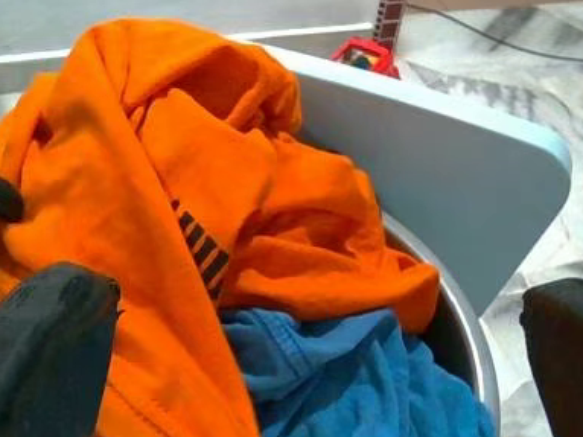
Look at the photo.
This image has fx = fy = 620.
(1) For this image, determine the depth of the surface at <288, 114>. Give it in centimeters.
Solution: I'd say 31.1 cm.
(2) For this image, determine the depth of the surface at <352, 35>. Give it in centimeters.
Solution: I'd say 153.4 cm.
(3) For this image, determine the depth of the surface at <127, 142>. Give it in centimeters.
Solution: I'd say 24.7 cm.
(4) For this image, determine the depth of the surface at <551, 417>. Give it in centimeters.
Solution: I'd say 9.5 cm.
